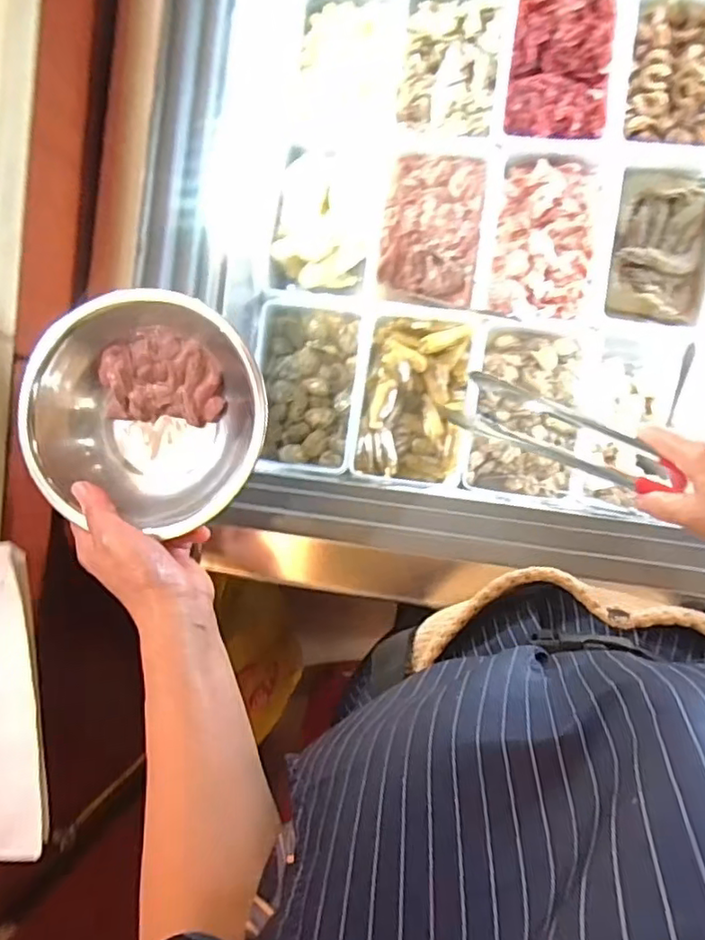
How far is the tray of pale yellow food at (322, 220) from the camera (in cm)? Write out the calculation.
Edge pixels: (329, 152), (329, 292)
Actual size ~ 16.3 cm
Size in pixels = 292 - 152 = 140 px
Focal length ~ 620 px
Depth = focal length * actual size / size in pixels = 620 * 16.3 / 140 = 72.2 cm
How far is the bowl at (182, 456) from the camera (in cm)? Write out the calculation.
Edge pixels: (158, 288), (158, 539)
Actual size ~ 17.8 cm
Size in pixels = 539 - 288 = 251 px
Depth = focal length * actual size / size in pixels = 620 * 17.8 / 251 = 44.0 cm
